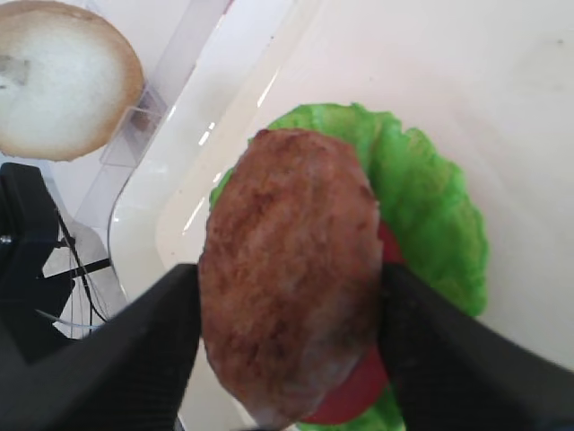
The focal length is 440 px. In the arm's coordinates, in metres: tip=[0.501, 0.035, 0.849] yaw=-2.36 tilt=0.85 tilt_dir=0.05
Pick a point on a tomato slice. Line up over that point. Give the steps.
Tomato slice: pixel (347, 401)
Spot straight below the gripper: (287, 291)
Error right in the picture: about 0.006 m
Error up in the picture: about -0.033 m
Picture right, in the arm's axes = (cos(yaw), sin(yaw)) = (cos(-2.36), sin(-2.36)) = (-0.710, -0.704)
Picture up, in the arm's axes = (-sin(yaw), cos(yaw)) = (0.704, -0.710)
Move = error right * picture right + error up * picture up = 0.006 * (-0.710, -0.704) + (-0.033) * (0.704, -0.710) = (-0.027, 0.019) m
New position = tip + move = (0.501, 0.035) + (-0.027, 0.019) = (0.474, 0.054) m
Length of the move = sqrt((-0.027)^2 + 0.019^2) = 0.033 m
Already lined up (within 0.02 m)? 0.033 >= 0.02, so no
